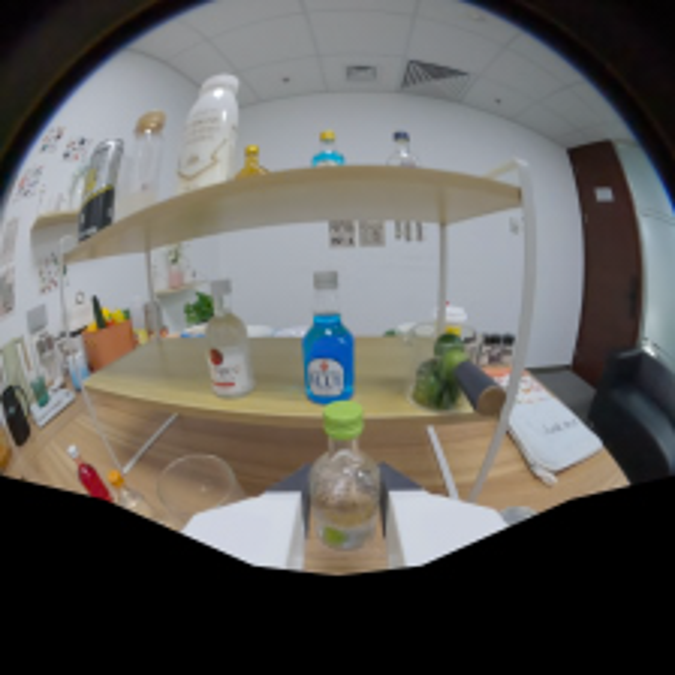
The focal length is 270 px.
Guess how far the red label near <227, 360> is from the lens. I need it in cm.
19.6
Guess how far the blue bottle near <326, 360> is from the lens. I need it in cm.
18.7
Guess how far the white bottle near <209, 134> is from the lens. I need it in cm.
14.0
